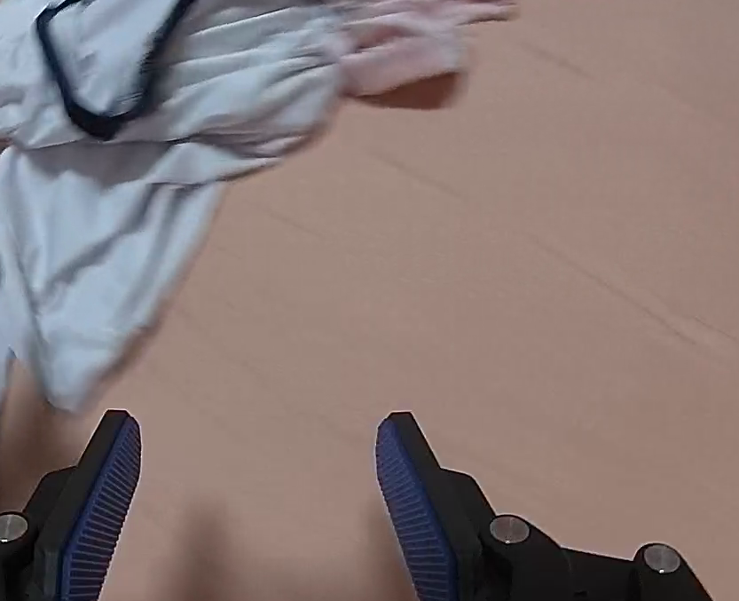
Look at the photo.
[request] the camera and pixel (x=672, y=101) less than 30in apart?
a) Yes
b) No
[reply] a
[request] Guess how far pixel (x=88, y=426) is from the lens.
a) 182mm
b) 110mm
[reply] a
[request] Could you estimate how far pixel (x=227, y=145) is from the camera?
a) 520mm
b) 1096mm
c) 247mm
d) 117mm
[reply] c
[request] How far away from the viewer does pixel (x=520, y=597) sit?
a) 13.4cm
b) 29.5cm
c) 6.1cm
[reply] c
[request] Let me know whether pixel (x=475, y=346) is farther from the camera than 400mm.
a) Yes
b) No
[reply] b
